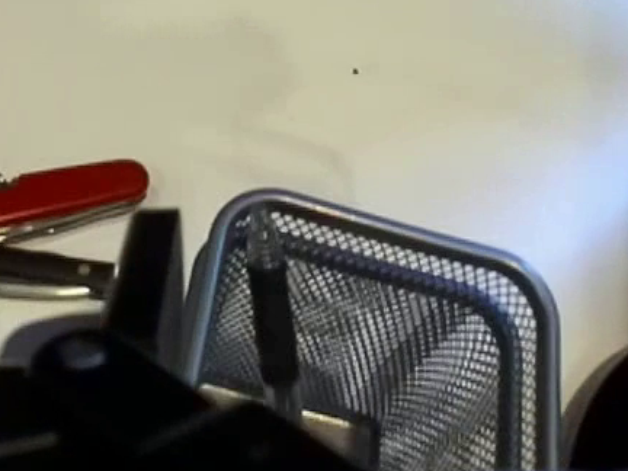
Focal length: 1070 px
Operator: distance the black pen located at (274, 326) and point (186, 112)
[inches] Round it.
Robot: The black pen located at (274, 326) and point (186, 112) sit about 7 inches from each other.
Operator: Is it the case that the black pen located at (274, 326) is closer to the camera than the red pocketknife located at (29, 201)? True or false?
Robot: True
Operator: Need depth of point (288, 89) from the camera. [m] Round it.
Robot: Along the camera's viewing axis, point (288, 89) is 0.46 meters out.
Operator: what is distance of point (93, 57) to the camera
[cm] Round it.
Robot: In this image, the depth of point (93, 57) is roughly 44 centimeters.
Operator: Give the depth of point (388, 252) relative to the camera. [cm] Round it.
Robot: In this image, the depth of point (388, 252) is roughly 29 centimeters.
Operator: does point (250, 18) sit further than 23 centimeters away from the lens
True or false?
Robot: True
